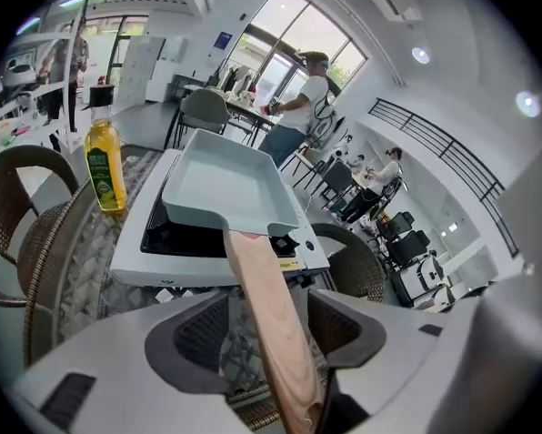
Q1. I want to know how far the point at (157, 203) is from the camera. Answer in centimetres. Use a full sentence.
A1. The point at (157, 203) is at a depth of 14.8 centimeters.

Q2. Depth of the stove seen at (156, 260) from the viewer? Answer in centimetres. Use a full sentence.
A2. Measured from the camera, the stove seen at (156, 260) is 11.0 centimeters away.

Q3. Between the point at (142, 234) and the stove seen at (156, 260), what's the distance? Answer in centimetres. Use a full sentence.
A3. In the real scene, the point at (142, 234) and the stove seen at (156, 260) are separated by 3.6 centimeters, point to point.

Q4. Work out how far the point at (152, 182) is from the point at (157, 203). Answer in centimetres. Use a full sentence.
A4. From the point at (152, 182) to the point at (157, 203) it is 4.9 centimeters.

Q5. Does the gap between the lens and the point at (152, 182) exceed 30 centimeters?
A5. No.

